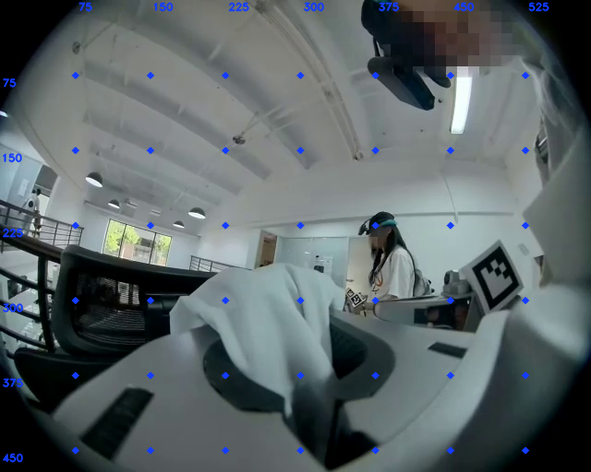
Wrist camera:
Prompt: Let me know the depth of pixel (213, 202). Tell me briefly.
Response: Estimated at 538 cm.

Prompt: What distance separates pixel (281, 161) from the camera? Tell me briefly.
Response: About 344 cm from the camera.

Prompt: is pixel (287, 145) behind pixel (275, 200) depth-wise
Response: No

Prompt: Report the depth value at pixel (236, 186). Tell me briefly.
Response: The camera is 458 cm from pixel (236, 186).

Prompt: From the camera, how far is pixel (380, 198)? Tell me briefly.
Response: It's roughly 220 cm from the lens.

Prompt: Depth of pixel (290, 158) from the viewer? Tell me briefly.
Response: Close to 319 cm.

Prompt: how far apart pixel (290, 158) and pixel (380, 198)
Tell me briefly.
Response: Close to 227 cm.

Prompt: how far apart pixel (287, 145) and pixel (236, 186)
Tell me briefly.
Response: Approximately 276 cm.

